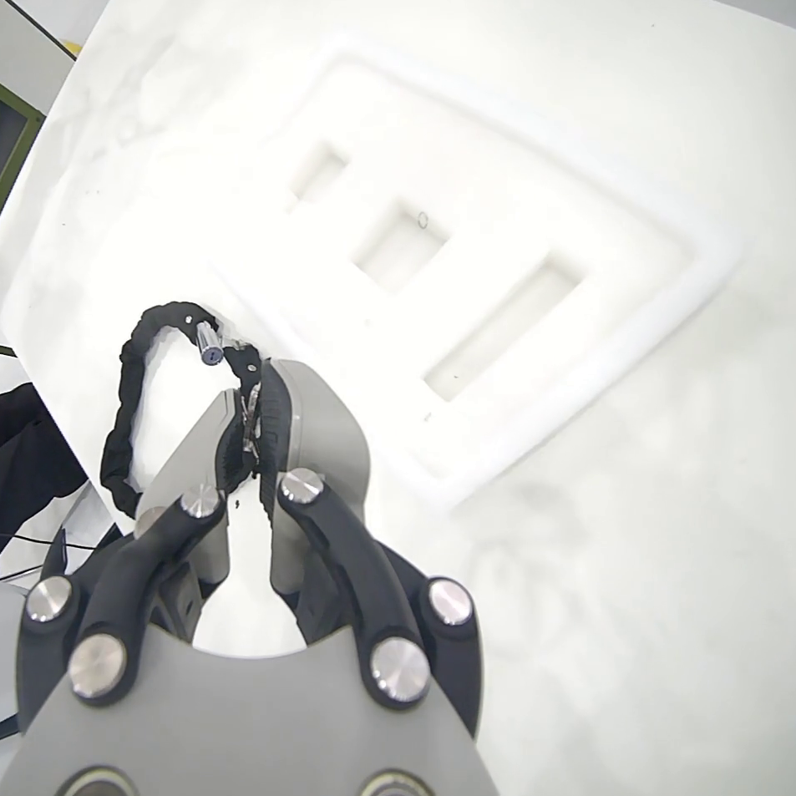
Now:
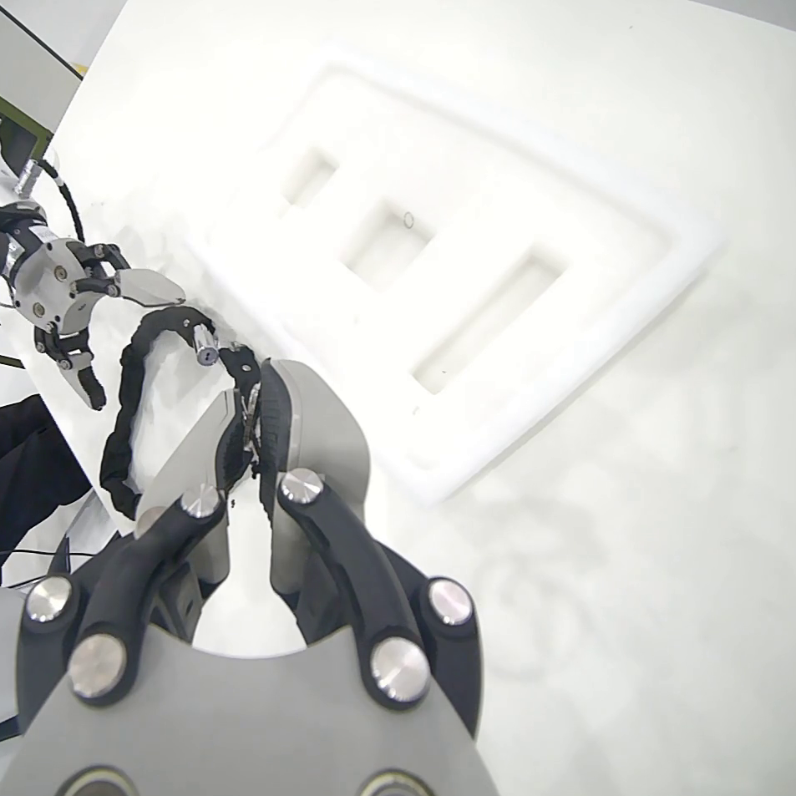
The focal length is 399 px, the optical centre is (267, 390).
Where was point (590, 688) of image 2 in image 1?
[595, 693]
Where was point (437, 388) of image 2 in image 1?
[450, 395]
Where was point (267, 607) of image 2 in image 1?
[267, 607]
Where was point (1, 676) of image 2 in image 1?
[2, 674]
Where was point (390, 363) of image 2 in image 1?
[402, 368]
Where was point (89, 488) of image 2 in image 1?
[86, 480]
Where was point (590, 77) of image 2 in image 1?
[610, 75]
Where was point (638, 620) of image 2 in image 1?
[644, 627]
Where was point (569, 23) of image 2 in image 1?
[589, 18]
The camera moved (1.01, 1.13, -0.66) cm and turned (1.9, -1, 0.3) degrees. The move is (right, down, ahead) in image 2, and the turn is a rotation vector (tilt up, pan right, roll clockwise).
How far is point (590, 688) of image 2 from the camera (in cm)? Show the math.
Same point in image 1: (595, 693)
Lens distortion: too large to triangulate
Depth ≈ 20.2 cm
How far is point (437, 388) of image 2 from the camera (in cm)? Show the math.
Same point in image 1: (450, 395)
Lens distortion: small
Corrected for the turn = (450, 395) rotated by (-1.9, 1, -0.3) degrees = (459, 407)
Parallax in x = 459 - 437 = 22 px
Pixels from centre = 459 - 267 = 192 px
Depth = (focal length × move right - pixels from centre × move ahead) / parallax = (399 × 1.01 - 192 × (-0.66)) / 22 = (402.99 - (-126.72)) / 22 = 529.71 / 22 = 24.1 cm
